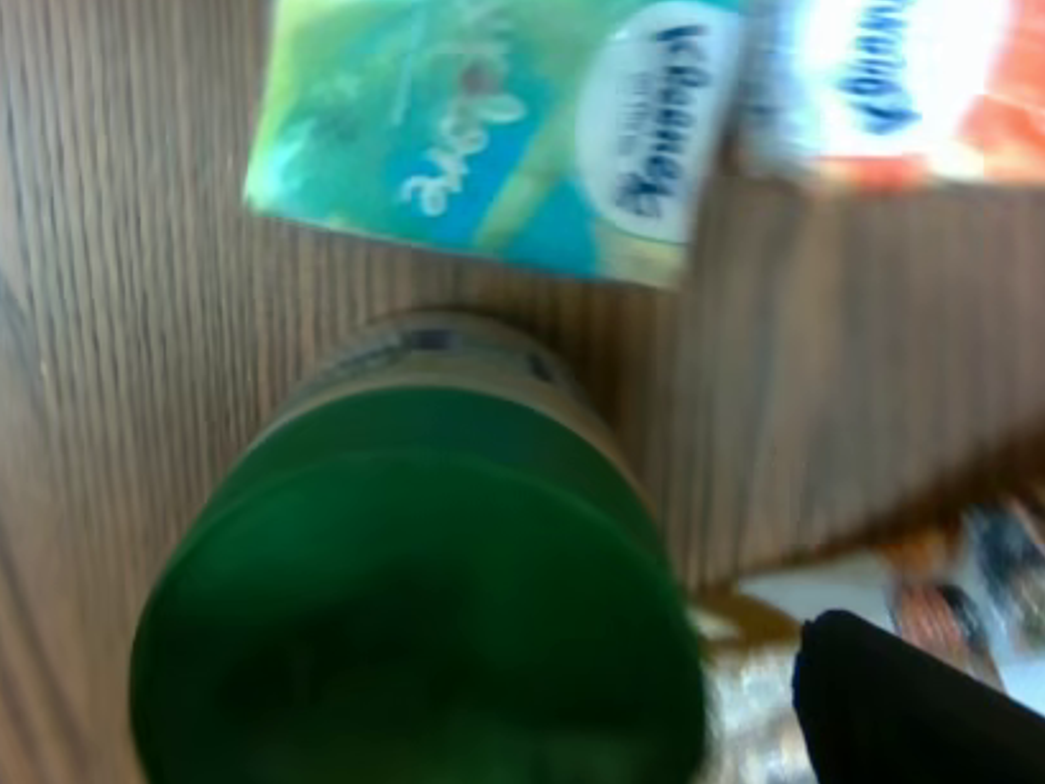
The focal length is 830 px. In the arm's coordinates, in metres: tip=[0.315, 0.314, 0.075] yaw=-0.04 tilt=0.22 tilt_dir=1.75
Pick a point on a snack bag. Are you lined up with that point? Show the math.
Snack bag: pixel (1000, 39)
Going straight down, the gripper lands at: (402, 650)
Offset right in the picture ~ 0.081 m
Offset up in the picture ~ 0.072 m
Picture right, in the arm's axes = (cos(yaw), sin(yaw)) = (cos(-0.04), sin(-0.04)) = (0.999, -0.040)
Picture up, in the arm's axes = (-sin(yaw), cos(yaw)) = (0.040, 0.999)
Move = offset right * picture right + offset up * picture up = 0.081 * (0.999, -0.040) + 0.072 * (0.040, 0.999) = (0.084, 0.069) m
New position = tip + move = (0.315, 0.314) + (0.084, 0.069) = (0.399, 0.383) m
Length of the move = sqrt(0.084**2 + 0.069**2) = 0.109 m
Lined up (within 0.02 m)? 0.109 >= 0.02, so no
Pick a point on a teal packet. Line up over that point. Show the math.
Teal packet: pixel (504, 54)
Going straight down, the gripper lands at: (402, 650)
Offset right in the picture ~ 0.012 m
Offset up in the picture ~ 0.071 m
Picture right, in the arm's axes = (cos(yaw), sin(yaw)) = (cos(-0.04), sin(-0.04)) = (0.999, -0.040)
Picture up, in the arm's axes = (-sin(yaw), cos(yaw)) = (0.040, 0.999)
Move = offset right * picture right + offset up * picture up = 0.012 * (0.999, -0.040) + 0.071 * (0.040, 0.999) = (0.015, 0.070) m
New position = tip + move = (0.315, 0.314) + (0.015, 0.070) = (0.330, 0.384) m
Length of the move = sqrt(0.015**2 + 0.070**2) = 0.072 m
Lined up to begin with (within 0.02 m)? 0.072 >= 0.02, so no
